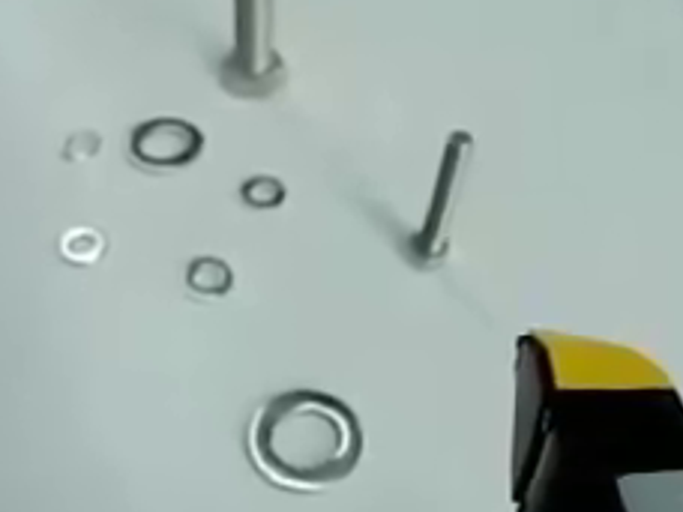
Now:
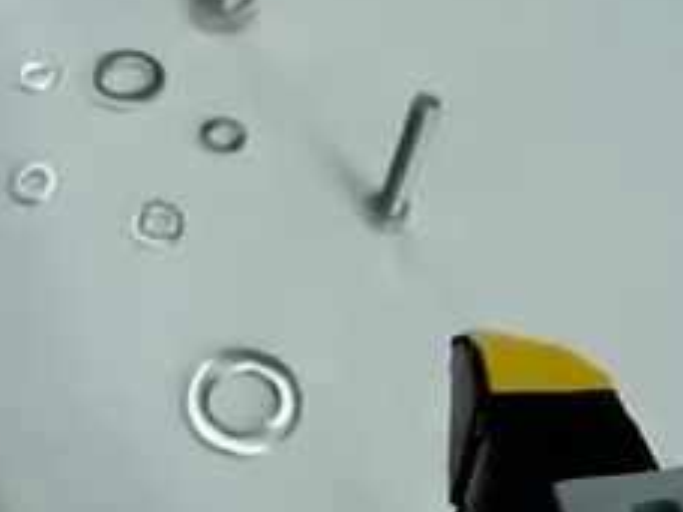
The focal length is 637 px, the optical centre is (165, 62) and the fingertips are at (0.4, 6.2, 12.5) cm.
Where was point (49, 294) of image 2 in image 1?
[104, 350]
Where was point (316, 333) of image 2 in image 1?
[370, 369]
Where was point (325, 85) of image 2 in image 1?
[359, 137]
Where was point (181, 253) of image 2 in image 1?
[231, 304]
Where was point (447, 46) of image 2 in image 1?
[473, 90]
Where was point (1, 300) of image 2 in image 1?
[56, 358]
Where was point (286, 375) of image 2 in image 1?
[345, 413]
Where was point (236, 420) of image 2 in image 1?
[299, 459]
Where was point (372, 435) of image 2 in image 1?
[431, 464]
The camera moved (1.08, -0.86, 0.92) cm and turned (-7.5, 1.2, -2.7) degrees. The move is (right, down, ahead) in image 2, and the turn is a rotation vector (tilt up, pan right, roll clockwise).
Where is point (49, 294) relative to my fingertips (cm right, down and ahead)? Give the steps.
In image 1: (104, 350)
Lens distortion: too large to triangulate
Estimated depth ≈ 20.8 cm
Right of the camera ≈ -4.0 cm
Down from the camera ≈ 8.1 cm
From the fingertips = (right, down, depth) - fingertips = (-4.0, 8.1, 20.8) - (0.4, 6.2, 12.5) = (-4.4, 1.9, 8.3) cm
If I closed now, would that point be between the fingertips? no
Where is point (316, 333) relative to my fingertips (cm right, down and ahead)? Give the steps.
In image 1: (370, 369)
Lens distortion: too large to triangulate
Estimated depth ≈ 19.3 cm
Right of the camera ≈ 5.0 cm
Down from the camera ≈ 9.0 cm
From the fingertips = (right, down, depth) - fingertips = (5.0, 9.0, 19.3) - (0.4, 6.2, 12.5) = (4.6, 2.8, 6.8) cm
If I closed now, would that point be between the fingertips? no
